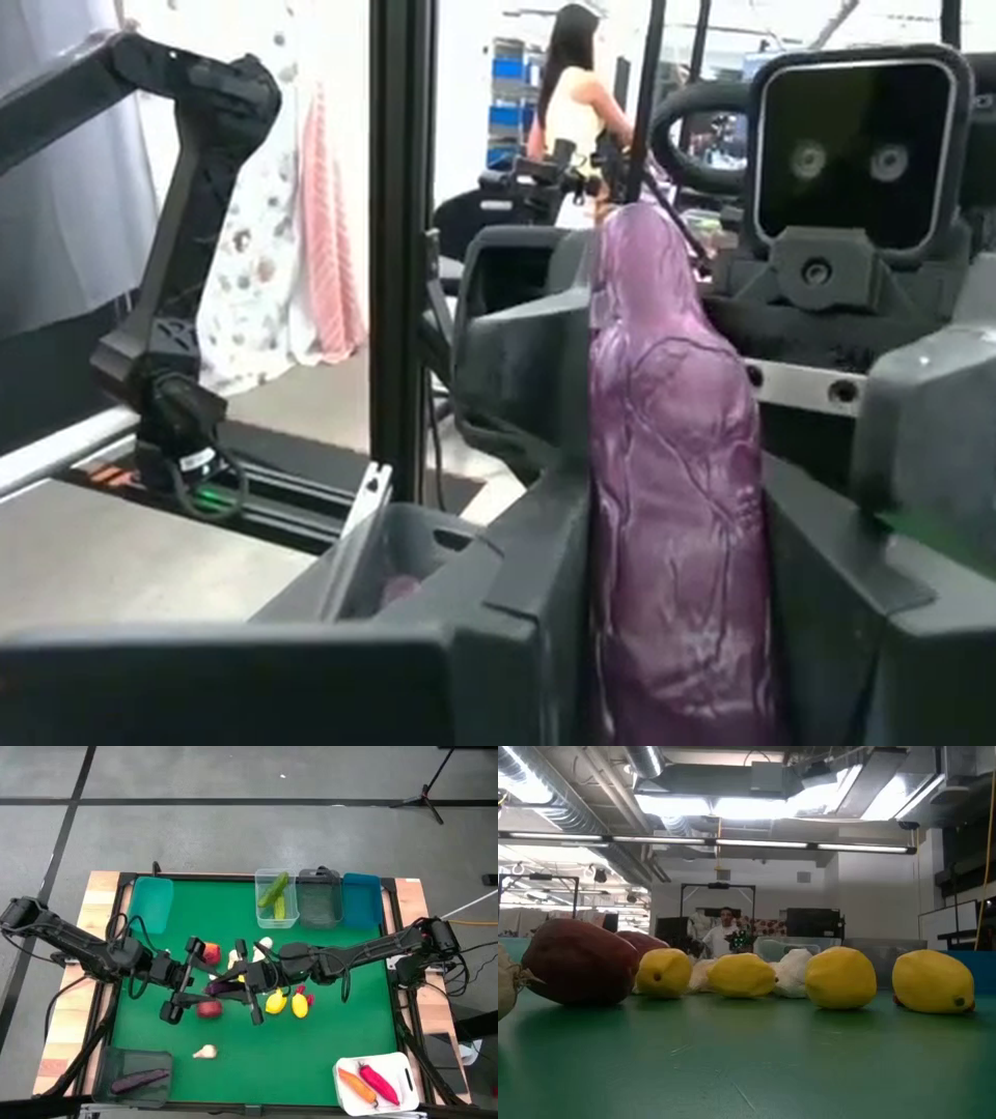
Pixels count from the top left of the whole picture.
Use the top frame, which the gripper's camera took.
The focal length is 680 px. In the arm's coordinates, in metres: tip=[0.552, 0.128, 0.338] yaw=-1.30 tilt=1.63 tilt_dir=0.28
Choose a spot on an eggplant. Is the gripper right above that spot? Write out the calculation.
Eggplant: pixel (675, 467)
Where the gripper would land: (649, 488)
Error right in the image ≈ 0.000 m
Error up in the image ≈ -0.018 m (as if seen from straight overhead; perspective puts the point's pixel above the landing spot)
Image right, in the arm's axes = (cos(yaw), sin(yaw)) = (cos(-1.30), sin(-1.30)) = (0.267, -0.964)
Image up, in the arm's axes = (-sin(yaw), cos(yaw)) = (0.964, 0.267)
Move = error right × image right + error up × image up = 0.000 × (0.267, -0.964) + (-0.018) × (0.964, 0.267) = (-0.017, -0.005) m
New position = tip + move = (0.552, 0.128) + (-0.017, -0.005) = (0.535, 0.123) m
Distance to move = √((-0.017)² + (-0.005)²) = 0.018 m
Lined up (within 0.02 m)? 0.018 < 0.02, so yes
